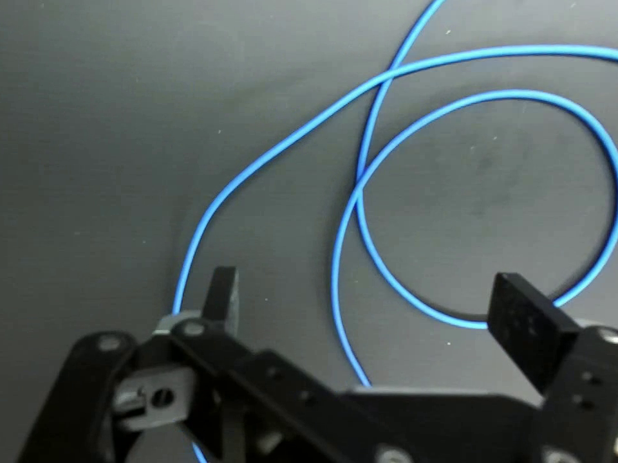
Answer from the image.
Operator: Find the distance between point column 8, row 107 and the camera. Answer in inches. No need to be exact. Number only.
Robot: 13
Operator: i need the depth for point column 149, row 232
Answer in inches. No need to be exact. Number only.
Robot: 15
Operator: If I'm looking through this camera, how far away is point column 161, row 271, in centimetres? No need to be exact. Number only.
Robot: 39
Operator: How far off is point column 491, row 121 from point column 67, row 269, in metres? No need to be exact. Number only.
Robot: 0.36
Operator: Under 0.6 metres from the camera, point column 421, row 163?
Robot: Yes
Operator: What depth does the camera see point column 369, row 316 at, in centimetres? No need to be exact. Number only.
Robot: 42
